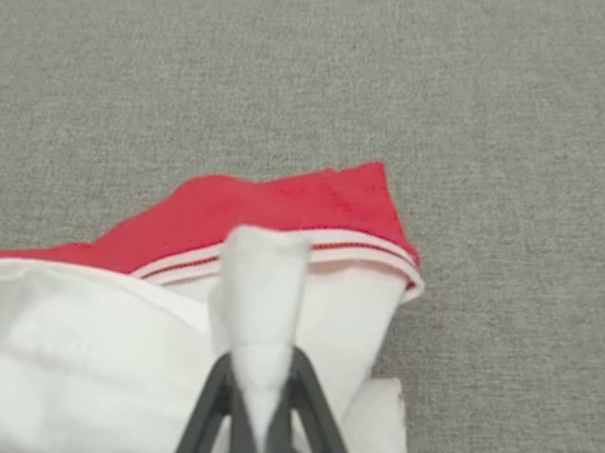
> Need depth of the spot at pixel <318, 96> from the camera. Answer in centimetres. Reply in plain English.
The camera sees the spot at pixel <318, 96> at a depth of 25.6 centimetres.
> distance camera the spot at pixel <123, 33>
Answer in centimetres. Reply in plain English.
From where the picture was taken, the spot at pixel <123, 33> is about 28.3 centimetres away.
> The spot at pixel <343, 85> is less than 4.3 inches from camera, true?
no
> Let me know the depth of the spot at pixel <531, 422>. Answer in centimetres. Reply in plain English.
From the lens, the spot at pixel <531, 422> is about 18.4 centimetres away.
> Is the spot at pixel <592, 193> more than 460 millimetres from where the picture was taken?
no
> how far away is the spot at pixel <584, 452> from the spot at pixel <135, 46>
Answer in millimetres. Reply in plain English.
distance from the spot at pixel <135, 46> to the spot at pixel <584, 452> is roughly 212 millimetres
